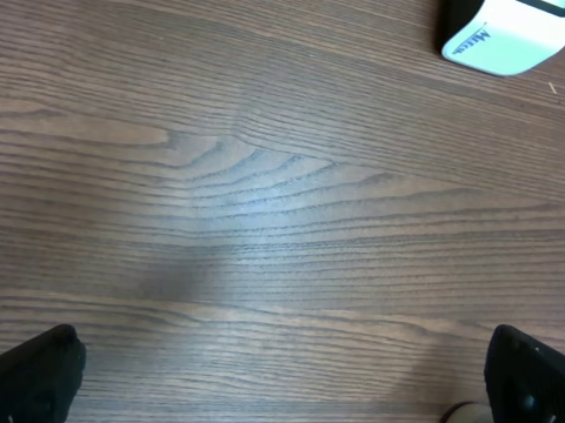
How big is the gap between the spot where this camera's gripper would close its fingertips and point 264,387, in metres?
0.221

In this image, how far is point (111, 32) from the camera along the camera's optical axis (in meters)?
0.267

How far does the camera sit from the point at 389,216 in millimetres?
327

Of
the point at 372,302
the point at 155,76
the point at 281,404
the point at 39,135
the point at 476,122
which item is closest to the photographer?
the point at 39,135

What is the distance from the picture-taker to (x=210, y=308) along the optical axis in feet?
0.923

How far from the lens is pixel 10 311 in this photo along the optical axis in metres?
0.243

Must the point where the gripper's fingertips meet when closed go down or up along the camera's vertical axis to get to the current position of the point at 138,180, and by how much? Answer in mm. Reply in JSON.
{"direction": "up", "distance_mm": 56}

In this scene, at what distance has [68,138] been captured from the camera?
0.257 meters

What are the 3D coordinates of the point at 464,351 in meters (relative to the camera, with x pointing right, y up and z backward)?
(0.043, -0.033, -0.092)

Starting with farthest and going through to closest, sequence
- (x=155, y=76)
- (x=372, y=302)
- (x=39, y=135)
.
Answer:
1. (x=372, y=302)
2. (x=155, y=76)
3. (x=39, y=135)

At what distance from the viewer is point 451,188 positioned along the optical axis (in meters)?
0.346

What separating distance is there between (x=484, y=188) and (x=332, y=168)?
15.2 cm

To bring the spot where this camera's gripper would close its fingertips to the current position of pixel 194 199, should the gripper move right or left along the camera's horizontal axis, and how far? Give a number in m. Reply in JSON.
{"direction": "left", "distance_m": 0.060}

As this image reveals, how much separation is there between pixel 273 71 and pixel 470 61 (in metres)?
0.179

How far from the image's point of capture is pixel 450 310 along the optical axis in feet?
1.123

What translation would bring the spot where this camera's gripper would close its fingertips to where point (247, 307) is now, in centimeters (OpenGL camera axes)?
(-2.2, -3.9, -19.5)

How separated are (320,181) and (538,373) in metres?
0.247

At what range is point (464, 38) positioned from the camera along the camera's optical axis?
315 millimetres

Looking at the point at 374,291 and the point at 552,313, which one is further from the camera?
the point at 552,313

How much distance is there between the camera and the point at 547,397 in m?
0.065

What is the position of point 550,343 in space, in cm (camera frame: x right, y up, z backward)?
(25.8, -12.8, -37.5)

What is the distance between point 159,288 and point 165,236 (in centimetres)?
3.7

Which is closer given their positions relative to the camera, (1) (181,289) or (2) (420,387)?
(1) (181,289)

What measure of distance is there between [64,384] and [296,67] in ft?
0.907

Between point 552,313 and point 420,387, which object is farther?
point 552,313

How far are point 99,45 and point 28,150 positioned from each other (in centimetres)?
8.9

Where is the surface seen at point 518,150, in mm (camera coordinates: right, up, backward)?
(224, 58, -370)
